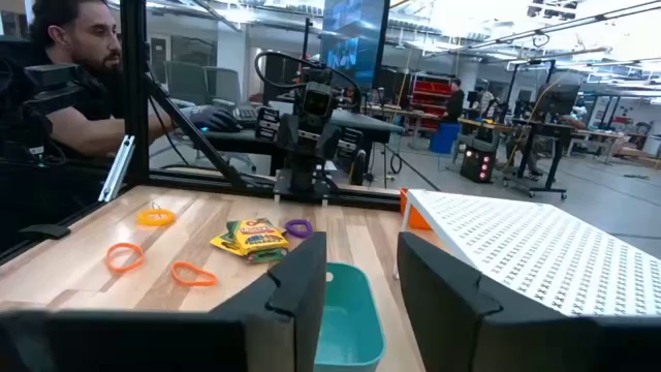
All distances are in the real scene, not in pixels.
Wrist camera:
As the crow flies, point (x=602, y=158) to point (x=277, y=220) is 20.6 ft.
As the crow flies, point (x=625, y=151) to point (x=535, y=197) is 7.2 ft.
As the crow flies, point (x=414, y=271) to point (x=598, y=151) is 21.3 ft.
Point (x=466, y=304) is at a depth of 0.2 ft.
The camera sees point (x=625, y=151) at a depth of 16.3 ft.
